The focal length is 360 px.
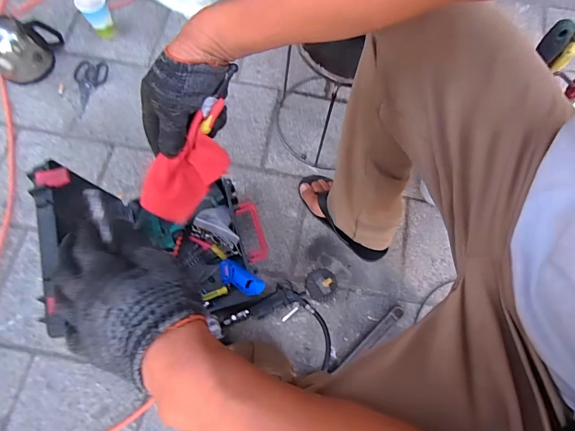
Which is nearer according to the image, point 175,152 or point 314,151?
point 175,152

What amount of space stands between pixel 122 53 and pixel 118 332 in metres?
0.972

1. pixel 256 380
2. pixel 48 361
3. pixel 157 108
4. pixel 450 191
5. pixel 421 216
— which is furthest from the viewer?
pixel 421 216

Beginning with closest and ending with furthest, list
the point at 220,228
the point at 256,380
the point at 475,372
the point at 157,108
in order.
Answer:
the point at 256,380, the point at 475,372, the point at 157,108, the point at 220,228

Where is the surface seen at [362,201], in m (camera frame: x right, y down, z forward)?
(0.141, -0.026, 0.677)

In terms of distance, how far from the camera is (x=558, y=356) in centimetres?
30.0

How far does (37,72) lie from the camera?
0.937 m

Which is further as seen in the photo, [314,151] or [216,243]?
[314,151]

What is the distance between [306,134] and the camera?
3.104 ft

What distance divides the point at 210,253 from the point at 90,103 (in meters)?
0.528

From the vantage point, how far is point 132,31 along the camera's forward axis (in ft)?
3.389

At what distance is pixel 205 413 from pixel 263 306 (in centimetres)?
54.9

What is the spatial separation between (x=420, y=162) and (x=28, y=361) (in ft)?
2.739

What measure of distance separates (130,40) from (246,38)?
81.2 cm

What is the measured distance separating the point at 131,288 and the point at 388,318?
65.2 cm

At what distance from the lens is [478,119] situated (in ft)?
1.374

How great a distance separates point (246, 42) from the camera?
38.9cm

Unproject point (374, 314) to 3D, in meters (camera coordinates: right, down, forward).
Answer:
(0.193, 0.220, 0.798)

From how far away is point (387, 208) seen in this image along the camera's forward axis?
679 millimetres

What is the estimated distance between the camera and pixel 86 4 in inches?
35.76

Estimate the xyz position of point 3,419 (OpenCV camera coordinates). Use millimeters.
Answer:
(-545, 393, 693)

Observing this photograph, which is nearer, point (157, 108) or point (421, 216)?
point (157, 108)

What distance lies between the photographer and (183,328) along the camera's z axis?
25.6 cm
